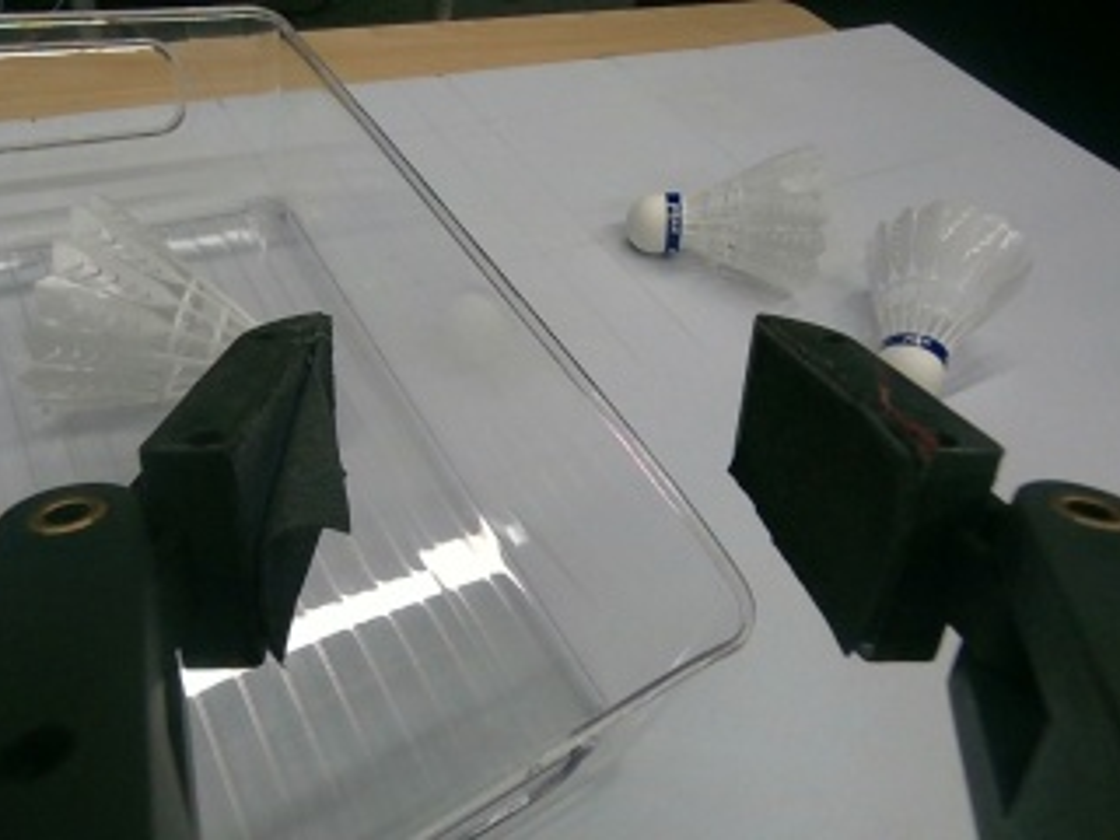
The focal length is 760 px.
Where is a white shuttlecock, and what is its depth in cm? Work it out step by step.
Position in the image: (946, 253)
Edge pixels: (883, 341), (984, 211)
Apparent span = sqrt((984 - 883)**2 + (341 - 211)**2) = 165 px
Actual span ~ 6.4 cm
Depth = focal length * actual span / apparent span = 760 * 6.4 / 165 = 29.5 cm
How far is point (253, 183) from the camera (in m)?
0.322
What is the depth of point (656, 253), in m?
0.343
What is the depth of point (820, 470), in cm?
9.0
